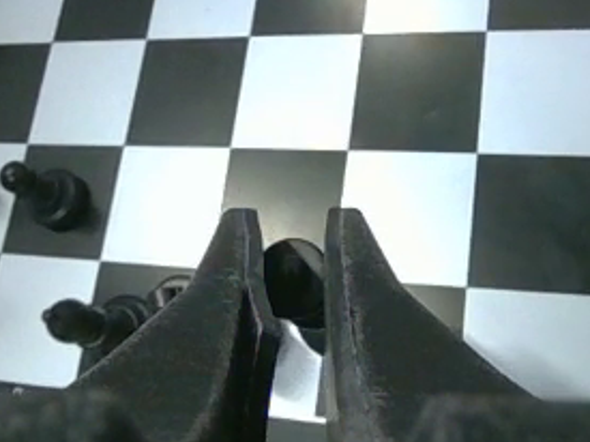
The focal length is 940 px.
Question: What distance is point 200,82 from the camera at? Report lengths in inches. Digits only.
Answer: 10

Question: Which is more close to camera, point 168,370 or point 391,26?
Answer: point 168,370

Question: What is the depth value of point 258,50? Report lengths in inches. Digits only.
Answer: 10

